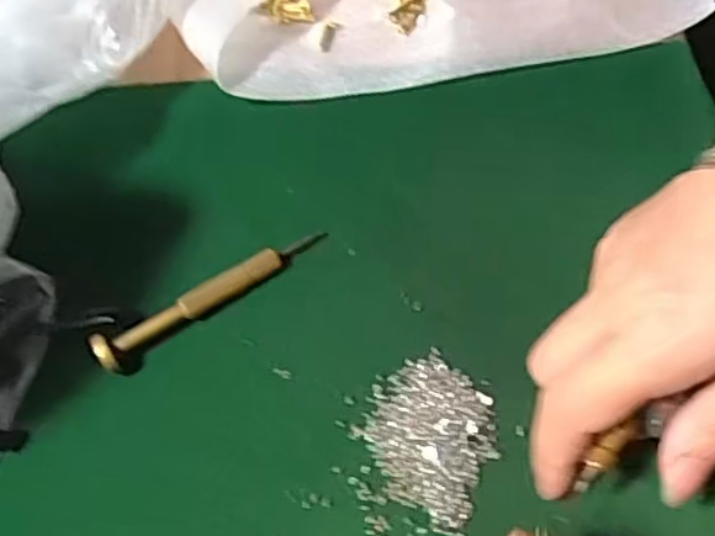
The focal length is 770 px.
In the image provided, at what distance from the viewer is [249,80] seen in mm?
343

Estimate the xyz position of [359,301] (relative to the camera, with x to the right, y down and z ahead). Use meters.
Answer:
(0.001, 0.013, 0.298)

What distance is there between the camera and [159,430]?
0.282m

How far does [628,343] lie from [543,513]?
2.93 inches

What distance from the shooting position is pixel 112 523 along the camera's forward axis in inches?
10.67

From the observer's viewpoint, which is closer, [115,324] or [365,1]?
[115,324]

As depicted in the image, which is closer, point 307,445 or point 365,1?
point 307,445

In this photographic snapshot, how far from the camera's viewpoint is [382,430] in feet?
0.898

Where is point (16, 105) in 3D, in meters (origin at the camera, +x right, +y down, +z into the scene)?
(-0.126, -0.060, 0.292)

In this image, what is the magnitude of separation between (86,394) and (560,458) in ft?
0.565

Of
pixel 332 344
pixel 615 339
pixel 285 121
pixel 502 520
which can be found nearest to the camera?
pixel 615 339

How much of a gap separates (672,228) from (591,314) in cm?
3.6

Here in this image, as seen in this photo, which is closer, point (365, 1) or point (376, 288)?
point (376, 288)

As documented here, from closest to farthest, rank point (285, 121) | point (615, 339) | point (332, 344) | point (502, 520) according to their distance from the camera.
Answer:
point (615, 339)
point (502, 520)
point (332, 344)
point (285, 121)

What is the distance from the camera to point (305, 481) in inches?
10.60

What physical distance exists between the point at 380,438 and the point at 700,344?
0.114 meters

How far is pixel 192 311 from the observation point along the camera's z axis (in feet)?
0.973

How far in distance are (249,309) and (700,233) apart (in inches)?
6.46

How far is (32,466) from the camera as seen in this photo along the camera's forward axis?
11.15 inches

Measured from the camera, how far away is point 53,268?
0.316m

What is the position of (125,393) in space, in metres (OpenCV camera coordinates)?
(-0.085, 0.046, 0.290)

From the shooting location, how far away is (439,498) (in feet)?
0.856
